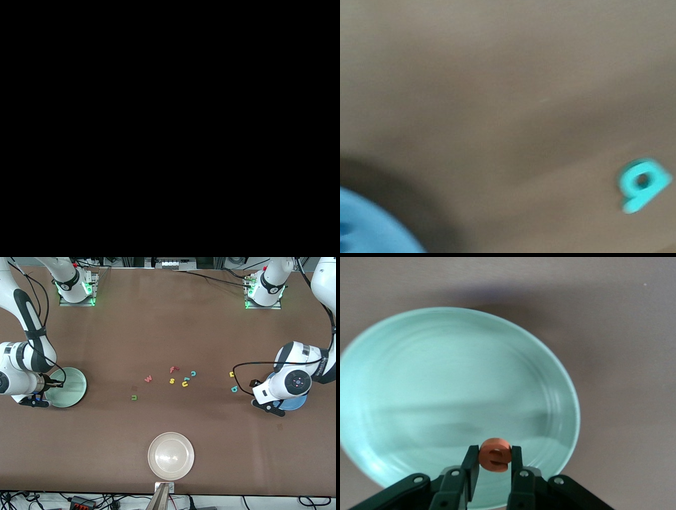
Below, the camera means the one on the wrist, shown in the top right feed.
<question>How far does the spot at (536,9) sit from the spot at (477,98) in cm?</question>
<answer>5.8 centimeters</answer>
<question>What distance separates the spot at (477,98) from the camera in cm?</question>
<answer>22.4 centimeters</answer>
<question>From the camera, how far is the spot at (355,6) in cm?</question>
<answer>20.7 centimeters</answer>
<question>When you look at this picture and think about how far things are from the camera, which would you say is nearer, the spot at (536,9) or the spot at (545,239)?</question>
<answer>the spot at (536,9)</answer>
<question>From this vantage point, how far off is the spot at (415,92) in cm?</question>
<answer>22.3 centimeters</answer>
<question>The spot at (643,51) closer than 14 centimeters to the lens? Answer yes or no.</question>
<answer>no</answer>
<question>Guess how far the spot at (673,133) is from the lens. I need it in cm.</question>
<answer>23.3 centimeters</answer>
